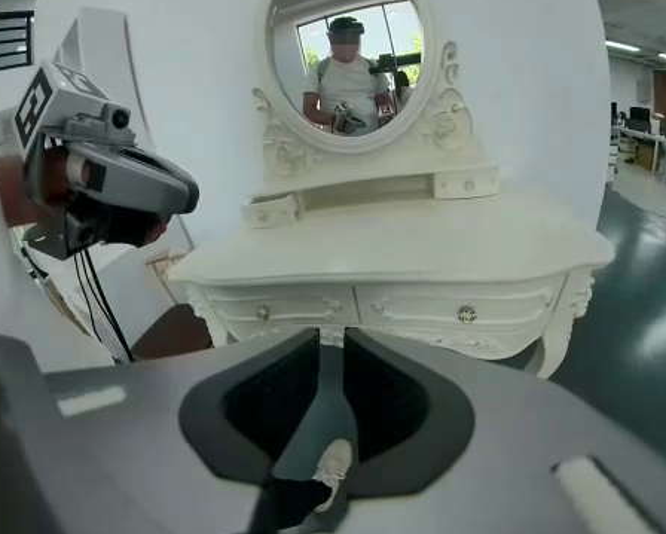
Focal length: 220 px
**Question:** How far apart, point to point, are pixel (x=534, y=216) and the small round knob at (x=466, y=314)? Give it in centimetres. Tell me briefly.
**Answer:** A string stretched from pixel (x=534, y=216) to the small round knob at (x=466, y=314) would measure 27.5 centimeters.

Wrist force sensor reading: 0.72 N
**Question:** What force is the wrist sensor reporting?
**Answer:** The wrist force sensor is reporting 0.72 N.

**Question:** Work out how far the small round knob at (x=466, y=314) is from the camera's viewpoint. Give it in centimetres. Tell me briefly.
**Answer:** Measured from the camera, the small round knob at (x=466, y=314) is 36.9 centimeters away.

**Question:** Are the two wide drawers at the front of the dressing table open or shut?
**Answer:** Shut

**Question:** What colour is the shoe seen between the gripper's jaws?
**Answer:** White

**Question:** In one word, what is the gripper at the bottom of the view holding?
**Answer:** Nothing

